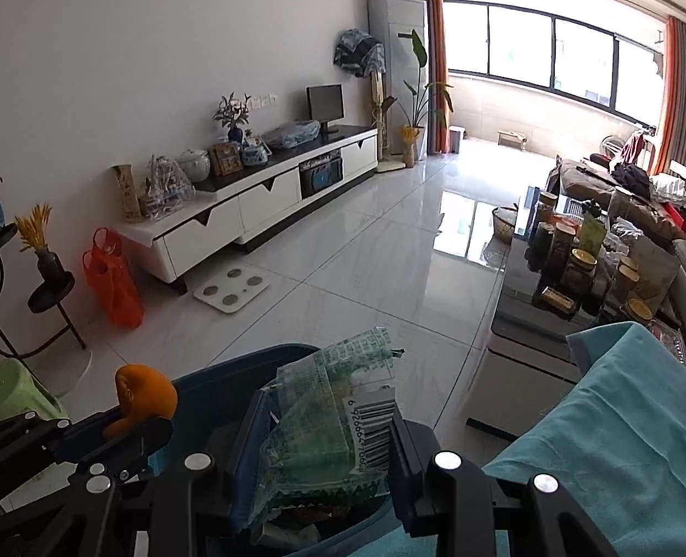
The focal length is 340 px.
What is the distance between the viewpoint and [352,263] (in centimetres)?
166.6

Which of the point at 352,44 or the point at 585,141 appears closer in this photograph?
the point at 352,44

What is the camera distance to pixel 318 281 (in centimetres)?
153.9

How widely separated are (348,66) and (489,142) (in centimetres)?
259.0

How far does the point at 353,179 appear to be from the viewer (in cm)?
253.6

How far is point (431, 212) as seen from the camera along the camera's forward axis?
217.9cm

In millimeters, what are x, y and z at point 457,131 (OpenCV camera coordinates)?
(1295, -1672, 3404)

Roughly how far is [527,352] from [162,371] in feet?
3.837

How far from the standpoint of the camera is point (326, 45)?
2.267m

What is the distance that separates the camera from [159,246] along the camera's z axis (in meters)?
1.251

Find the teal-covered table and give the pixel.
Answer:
(619, 458)

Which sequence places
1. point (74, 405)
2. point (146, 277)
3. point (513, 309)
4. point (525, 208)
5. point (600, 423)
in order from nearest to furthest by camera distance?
point (600, 423)
point (513, 309)
point (74, 405)
point (525, 208)
point (146, 277)

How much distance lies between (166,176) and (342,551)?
5.241ft

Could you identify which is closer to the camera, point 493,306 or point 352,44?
point 493,306

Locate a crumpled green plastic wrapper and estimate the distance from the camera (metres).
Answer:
(339, 376), 0.099 metres

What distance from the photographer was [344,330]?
1.274m

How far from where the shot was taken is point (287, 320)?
51.91 inches

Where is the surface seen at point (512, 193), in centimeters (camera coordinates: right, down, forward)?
(145.0, -75.6, 256.6)

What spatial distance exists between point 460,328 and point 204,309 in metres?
1.075
